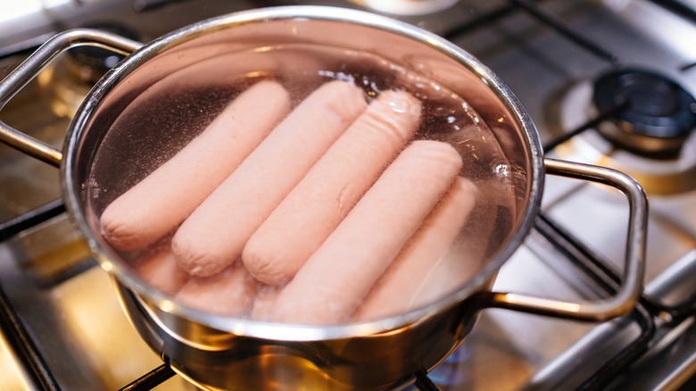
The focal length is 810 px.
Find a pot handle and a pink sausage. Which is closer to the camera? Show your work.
Pot handle: pixel (632, 254), depth ≈ 32.8 cm
Pink sausage: pixel (265, 179), depth ≈ 37.7 cm
Comparison: 32.8 < 37.7
Answer: pot handle
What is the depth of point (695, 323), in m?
0.417
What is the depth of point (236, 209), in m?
0.365
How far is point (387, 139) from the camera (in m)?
0.405
